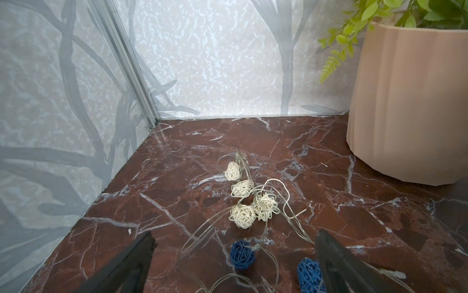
Q: the blue ball near (242, 255) how wide
(in m) Return JSON.
A: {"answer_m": 0.024}
Q: i need the depth for the blue ball near (242, 255)
(in m) Return JSON.
A: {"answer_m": 0.177}
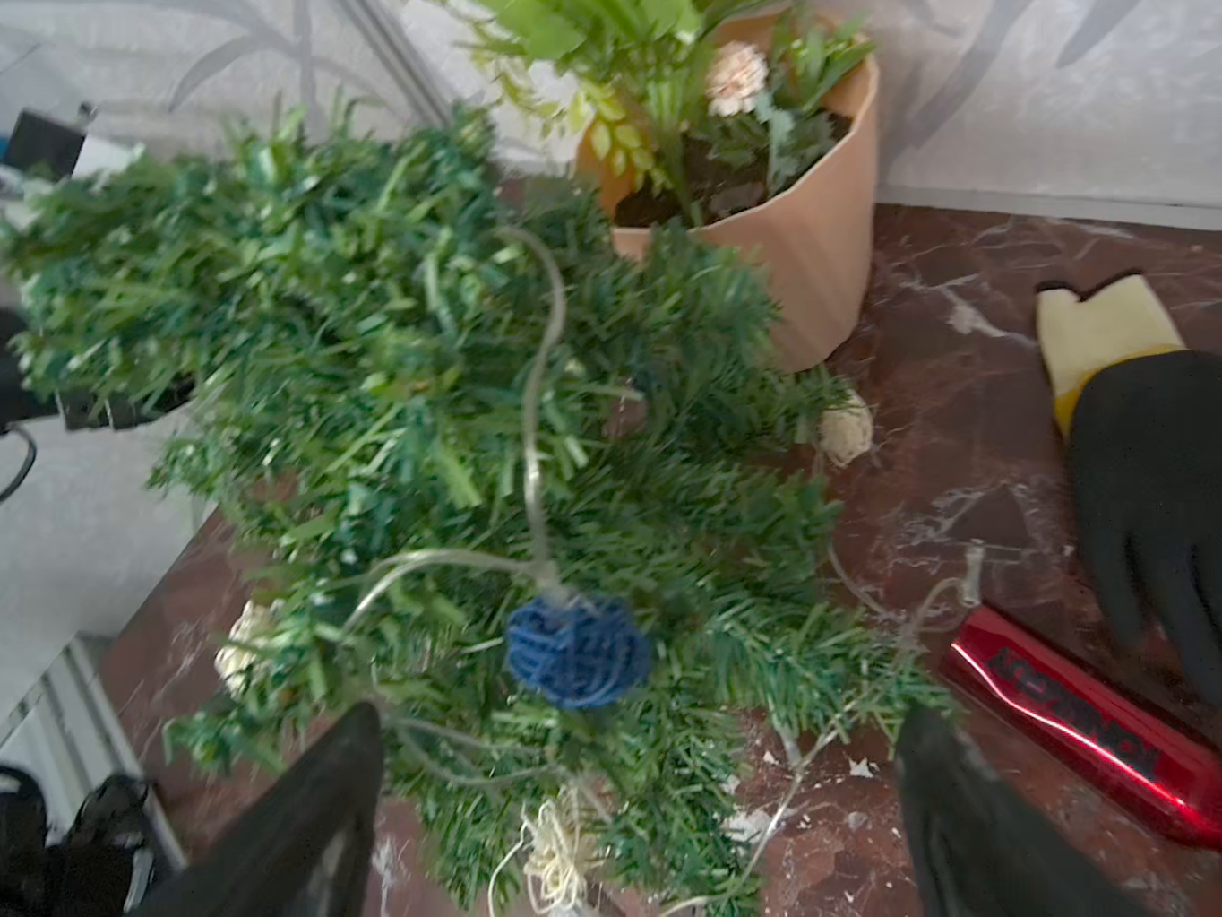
Q: i need the depth for the peach pot near (806, 231)
(in m) Return JSON.
A: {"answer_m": 0.348}
